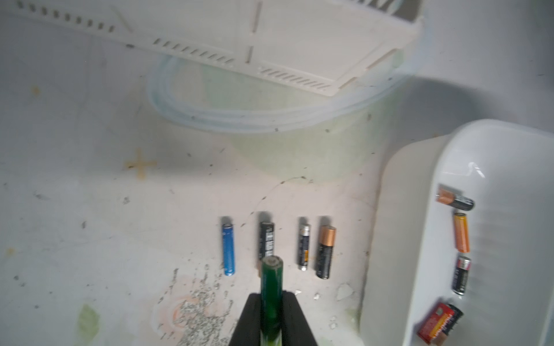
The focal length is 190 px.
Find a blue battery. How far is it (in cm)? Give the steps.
Position in the image: (228, 227)
Opposite edges: (227, 223), (229, 275)
Size in the image = √((229 - 227)² + (275 - 223)²) = 52 px
True size ≈ 4.5 cm
Depth = focal length × true size / size in the image = 190 × 4.5 / 52 = 16.4 cm
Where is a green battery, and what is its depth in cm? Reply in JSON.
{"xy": [272, 262], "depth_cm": 8.5}
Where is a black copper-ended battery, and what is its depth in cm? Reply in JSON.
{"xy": [327, 233], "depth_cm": 19.0}
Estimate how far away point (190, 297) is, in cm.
18.2
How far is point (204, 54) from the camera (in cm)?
14.5
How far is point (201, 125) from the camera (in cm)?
16.8
